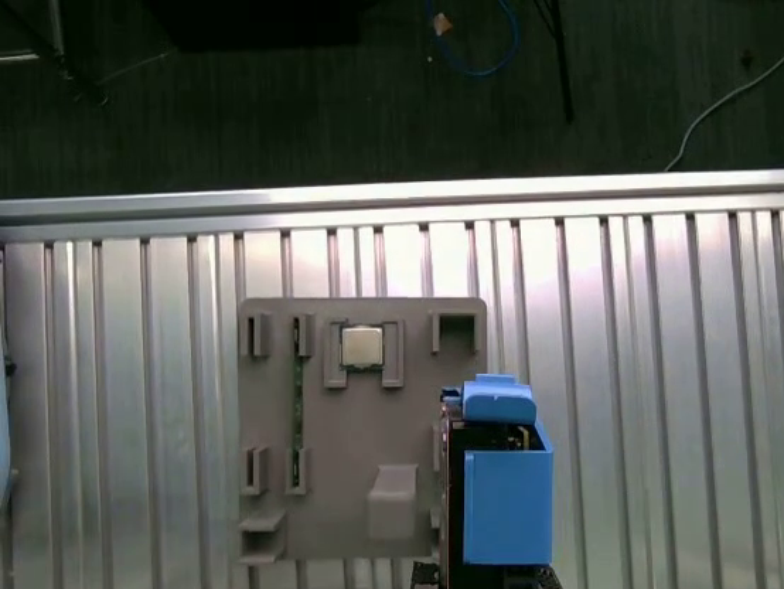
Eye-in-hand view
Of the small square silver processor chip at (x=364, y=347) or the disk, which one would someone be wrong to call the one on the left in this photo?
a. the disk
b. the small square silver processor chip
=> a
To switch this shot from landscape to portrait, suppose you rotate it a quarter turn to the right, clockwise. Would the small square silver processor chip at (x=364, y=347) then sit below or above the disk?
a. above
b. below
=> a
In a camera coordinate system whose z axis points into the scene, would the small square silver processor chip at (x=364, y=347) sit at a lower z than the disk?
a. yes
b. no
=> b
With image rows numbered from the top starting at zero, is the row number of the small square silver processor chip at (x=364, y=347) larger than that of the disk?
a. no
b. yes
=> a
